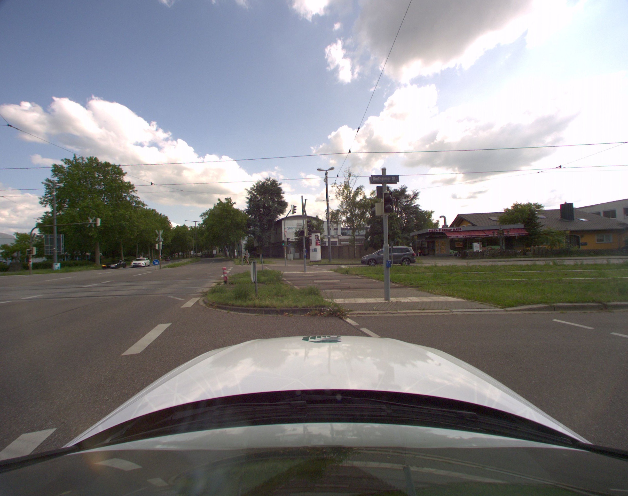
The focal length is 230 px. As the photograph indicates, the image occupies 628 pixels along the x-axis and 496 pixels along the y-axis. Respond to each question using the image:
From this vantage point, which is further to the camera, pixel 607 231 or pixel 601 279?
pixel 607 231

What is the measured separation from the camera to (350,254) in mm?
39819

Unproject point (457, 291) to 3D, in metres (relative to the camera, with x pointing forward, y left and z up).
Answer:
(7.27, -4.29, -1.37)

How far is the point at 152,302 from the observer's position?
7.32m

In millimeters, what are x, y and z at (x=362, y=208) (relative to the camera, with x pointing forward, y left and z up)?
(34337, -6389, 5564)

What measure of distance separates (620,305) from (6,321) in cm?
1412

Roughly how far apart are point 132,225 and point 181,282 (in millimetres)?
37071

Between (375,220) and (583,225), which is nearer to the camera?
(375,220)

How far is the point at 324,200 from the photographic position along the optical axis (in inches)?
1039

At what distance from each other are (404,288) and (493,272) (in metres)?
7.60

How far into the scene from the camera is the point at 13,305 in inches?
308

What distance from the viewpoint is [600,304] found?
17.2 feet

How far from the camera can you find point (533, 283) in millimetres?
8219

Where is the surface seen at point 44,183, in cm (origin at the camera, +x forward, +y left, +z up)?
(3032, 3529, 801)

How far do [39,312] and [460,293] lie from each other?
1189cm

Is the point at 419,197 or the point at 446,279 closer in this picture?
the point at 446,279

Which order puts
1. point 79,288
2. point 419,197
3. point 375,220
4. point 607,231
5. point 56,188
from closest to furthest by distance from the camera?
1. point 79,288
2. point 375,220
3. point 607,231
4. point 56,188
5. point 419,197

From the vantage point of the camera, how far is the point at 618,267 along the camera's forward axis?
510 inches

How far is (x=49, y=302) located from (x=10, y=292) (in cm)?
672

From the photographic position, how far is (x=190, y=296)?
834 centimetres

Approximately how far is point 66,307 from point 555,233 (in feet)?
134

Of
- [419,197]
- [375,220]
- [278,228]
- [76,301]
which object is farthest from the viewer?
[419,197]

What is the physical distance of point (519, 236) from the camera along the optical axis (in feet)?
104
